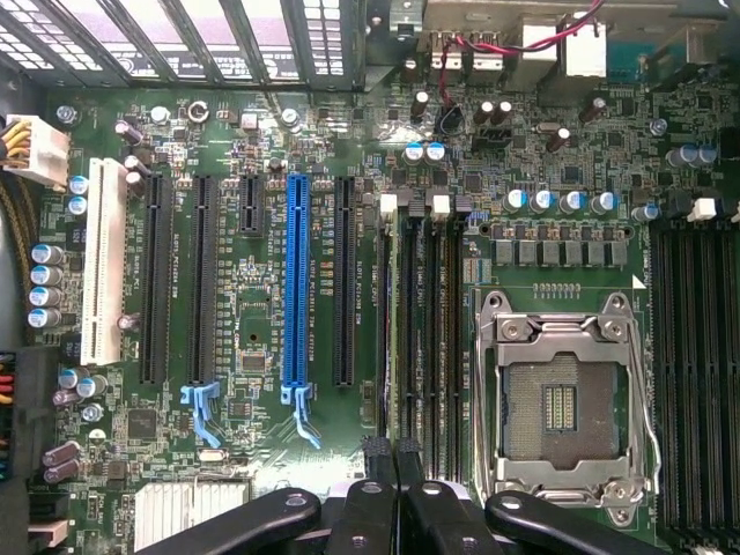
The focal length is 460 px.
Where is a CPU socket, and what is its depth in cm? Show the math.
Location: (563, 434)
Edges: (472, 405), (649, 409)
Size in pixels = √((649 − 472)² + (409 − 405)²) = 177 px
True size ≈ 7.9 cm
Distance = focal length × true size ÷ size in pixels = 460 × 7.9 ÷ 177 = 20.5 cm
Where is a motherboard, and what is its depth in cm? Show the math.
Location: (298, 276)
Edges: (44, 321), (652, 310)
Size in pixels = √((652 − 44)² + (321 − 310)²) = 608 px
True size ≈ 27.1 cm
Distance = focal length × true size ÷ size in pixels = 460 × 27.1 ÷ 608 = 20.5 cm
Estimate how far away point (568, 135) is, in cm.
19.9
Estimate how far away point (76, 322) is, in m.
0.199
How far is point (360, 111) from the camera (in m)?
0.210
